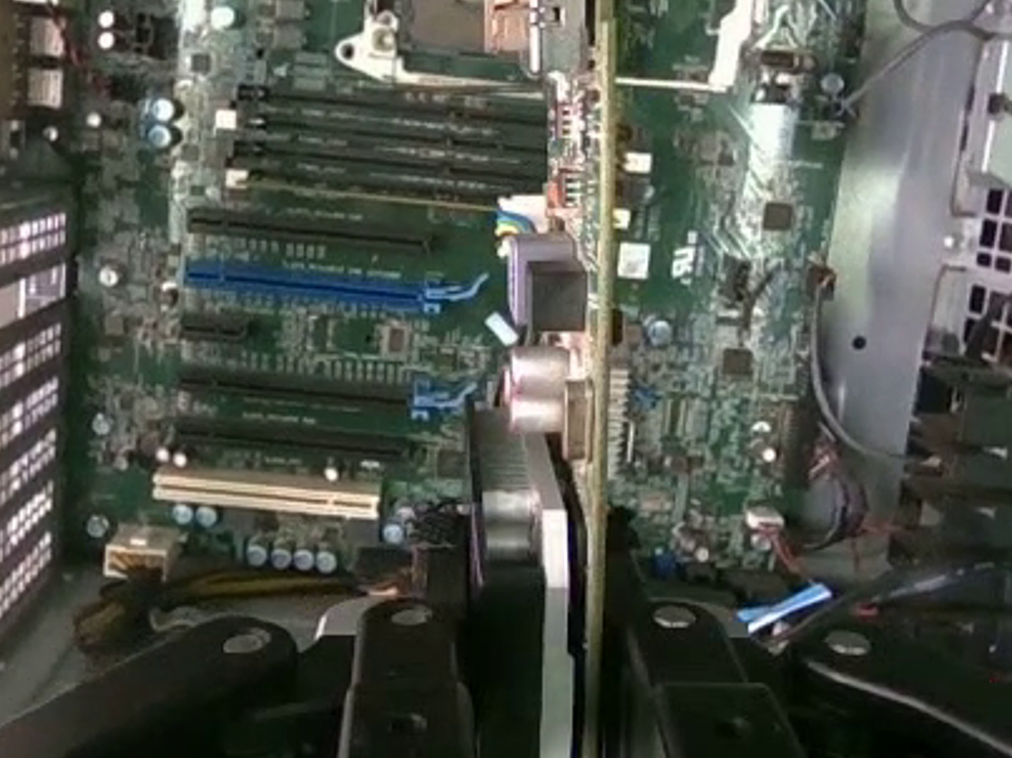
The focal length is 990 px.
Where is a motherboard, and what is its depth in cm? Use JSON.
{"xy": [312, 146], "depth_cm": 36.5}
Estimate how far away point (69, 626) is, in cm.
34.6
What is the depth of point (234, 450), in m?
0.383
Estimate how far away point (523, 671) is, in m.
0.120
